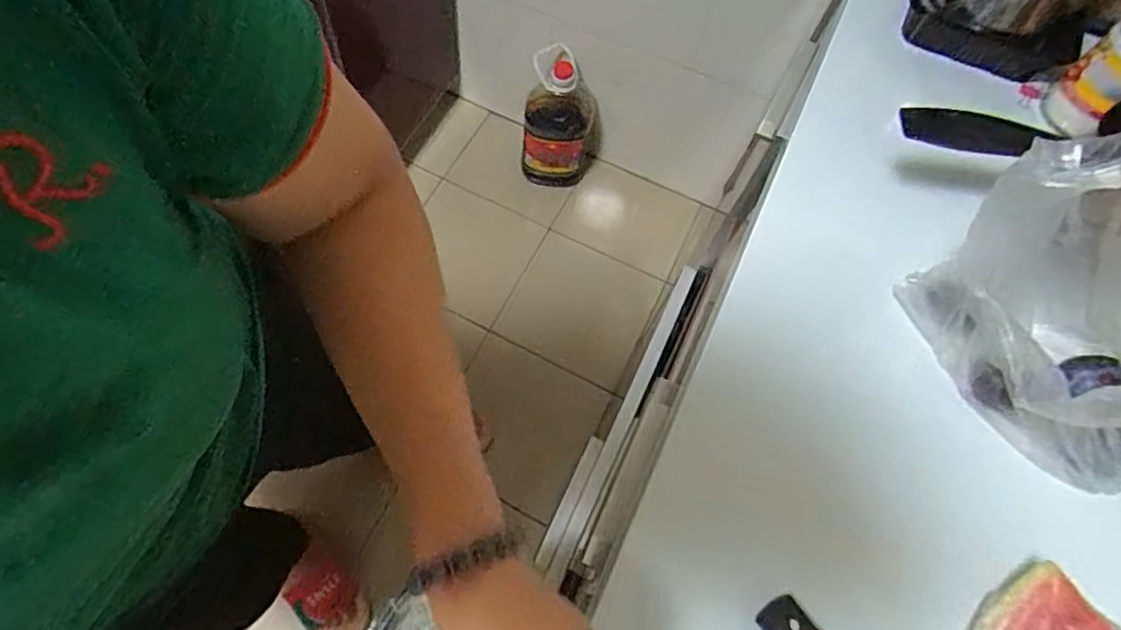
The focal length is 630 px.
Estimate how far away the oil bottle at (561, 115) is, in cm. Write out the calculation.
Opposite edges: (567, 46), (559, 187)
Real size: about 33.3 cm
Apparent size = sqrt((567 - 559)^2 + (187 - 46)^2) = 141 px
Distance = focal length * real size / apparent size = 630 * 33.3 / 141 = 148.8 cm
